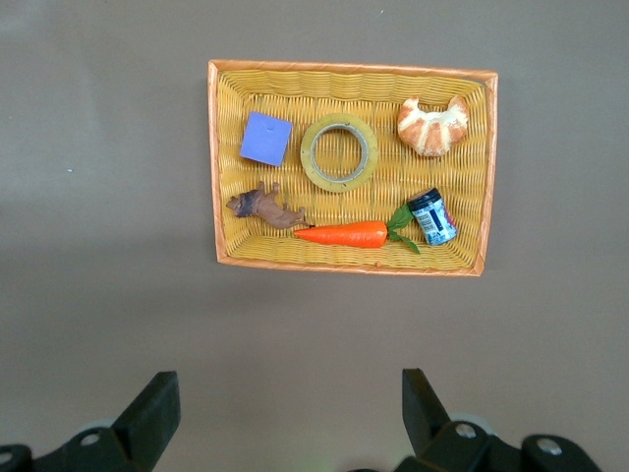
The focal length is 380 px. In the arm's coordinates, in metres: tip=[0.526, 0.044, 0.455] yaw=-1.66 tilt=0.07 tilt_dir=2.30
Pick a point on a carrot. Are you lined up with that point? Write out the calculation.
Carrot: pixel (366, 233)
Spot straight below the gripper: (320, 228)
Error right in the picture ~ 0.070 m
Error up in the picture ~ -0.006 m
Picture right, in the arm's axes = (cos(yaw), sin(yaw)) = (cos(-1.66), sin(-1.66)) = (-0.089, -0.996)
Picture up, in the arm's axes = (-sin(yaw), cos(yaw)) = (0.996, -0.089)
Move = error right * picture right + error up * picture up = 0.070 * (-0.089, -0.996) + (-0.006) * (0.996, -0.089) = (-0.012, -0.069) m
New position = tip + move = (0.526, 0.044) + (-0.012, -0.069) = (0.514, -0.025) m
Length of the move = sqrt((-0.012)**2 + (-0.069)**2) = 0.070 m
Lined up (within 0.02 m)? 0.070 >= 0.02, so no
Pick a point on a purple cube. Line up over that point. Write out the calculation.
Purple cube: pixel (265, 142)
Spot straight below the gripper: (320, 228)
Error right in the picture ~ -0.074 m
Error up in the picture ~ 0.129 m
Picture right, in the arm's axes = (cos(yaw), sin(yaw)) = (cos(-1.66), sin(-1.66)) = (-0.089, -0.996)
Picture up, in the arm's axes = (-sin(yaw), cos(yaw)) = (0.996, -0.089)
Move = error right * picture right + error up * picture up = -0.074 * (-0.089, -0.996) + 0.129 * (0.996, -0.089) = (0.135, 0.062) m
New position = tip + move = (0.526, 0.044) + (0.135, 0.062) = (0.661, 0.106) m
Length of the move = sqrt(0.135**2 + 0.062**2) = 0.149 m
Already lined up (within 0.02 m)? 0.149 >= 0.02, so no
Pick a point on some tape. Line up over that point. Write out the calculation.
Tape: pixel (346, 122)
Spot straight below the gripper: (320, 228)
Error right in the picture ~ 0.038 m
Error up in the picture ~ 0.156 m
Picture right, in the arm's axes = (cos(yaw), sin(yaw)) = (cos(-1.66), sin(-1.66)) = (-0.089, -0.996)
Picture up, in the arm's axes = (-sin(yaw), cos(yaw)) = (0.996, -0.089)
Move = error right * picture right + error up * picture up = 0.038 * (-0.089, -0.996) + 0.156 * (0.996, -0.089) = (0.152, -0.052) m
New position = tip + move = (0.526, 0.044) + (0.152, -0.052) = (0.678, -0.008) m
Length of the move = sqrt(0.152**2 + (-0.052)**2) = 0.161 m
Already lined up (within 0.02 m)? 0.161 >= 0.02, so no
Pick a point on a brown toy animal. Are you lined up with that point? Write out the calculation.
Brown toy animal: pixel (254, 202)
Spot straight below the gripper: (320, 228)
Error right in the picture ~ -0.095 m
Error up in the picture ~ 0.045 m
Picture right, in the arm's axes = (cos(yaw), sin(yaw)) = (cos(-1.66), sin(-1.66)) = (-0.089, -0.996)
Picture up, in the arm's axes = (-sin(yaw), cos(yaw)) = (0.996, -0.089)
Move = error right * picture right + error up * picture up = -0.095 * (-0.089, -0.996) + 0.045 * (0.996, -0.089) = (0.053, 0.091) m
New position = tip + move = (0.526, 0.044) + (0.053, 0.091) = (0.579, 0.135) m
Length of the move = sqrt(0.053**2 + 0.091**2) = 0.105 m
Lined up (within 0.02 m)? 0.105 >= 0.02, so no
